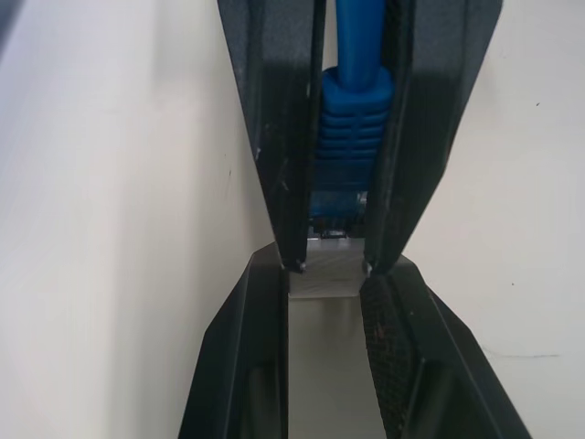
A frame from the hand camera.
the white coupler at pixel (325, 280) depth value (mm):
84
camera-to-spot at pixel (298, 323) distance (mm):
92
the spot at pixel (67, 361) depth (from camera) (mm):
98
the spot at pixel (219, 337) camera range (mm):
63
distance camera to the spot at pixel (100, 263) (mm):
106
3D distance between the white coupler at pixel (325, 280) and the spot at pixel (209, 252) (mm):
38
